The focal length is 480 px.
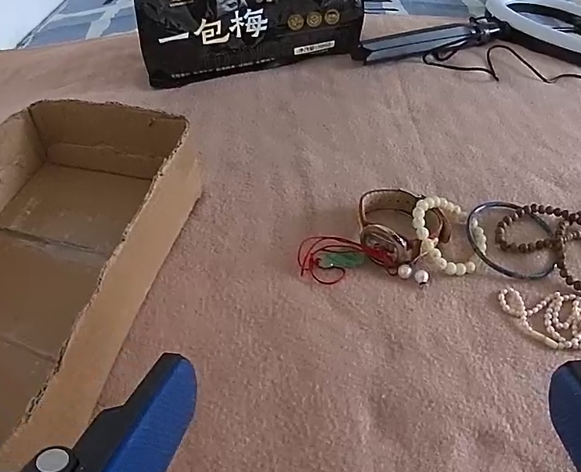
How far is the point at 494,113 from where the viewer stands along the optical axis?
42.4 cm

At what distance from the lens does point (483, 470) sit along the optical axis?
20.8cm

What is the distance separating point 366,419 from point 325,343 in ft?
0.165

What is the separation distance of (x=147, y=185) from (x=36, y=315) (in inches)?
5.14

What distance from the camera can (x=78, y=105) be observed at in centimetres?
33.6

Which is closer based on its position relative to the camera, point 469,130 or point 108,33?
point 469,130

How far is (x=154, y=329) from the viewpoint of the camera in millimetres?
277

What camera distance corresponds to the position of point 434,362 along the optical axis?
251 mm

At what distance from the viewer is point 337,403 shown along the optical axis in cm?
24.0

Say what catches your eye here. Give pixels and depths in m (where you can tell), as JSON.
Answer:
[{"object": "open cardboard box", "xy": [14, 278], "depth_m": 0.298}, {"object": "ring light", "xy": [566, 31]}, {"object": "blue bangle", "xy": [511, 250]}, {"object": "watch", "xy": [385, 235], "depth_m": 0.294}, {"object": "cream bead bracelet", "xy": [441, 239]}, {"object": "black pouch", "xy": [249, 4], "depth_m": 0.445}]

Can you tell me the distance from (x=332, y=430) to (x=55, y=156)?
31.2 cm

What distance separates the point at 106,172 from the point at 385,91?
270 millimetres

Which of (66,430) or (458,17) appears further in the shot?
(458,17)

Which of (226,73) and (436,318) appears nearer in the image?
(436,318)

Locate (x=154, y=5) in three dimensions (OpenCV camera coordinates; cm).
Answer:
(-13.7, -21.8, 41.4)

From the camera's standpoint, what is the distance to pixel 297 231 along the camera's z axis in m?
0.326

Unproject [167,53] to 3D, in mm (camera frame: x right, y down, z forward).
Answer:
(-127, -178, 445)

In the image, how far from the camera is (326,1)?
45.9cm
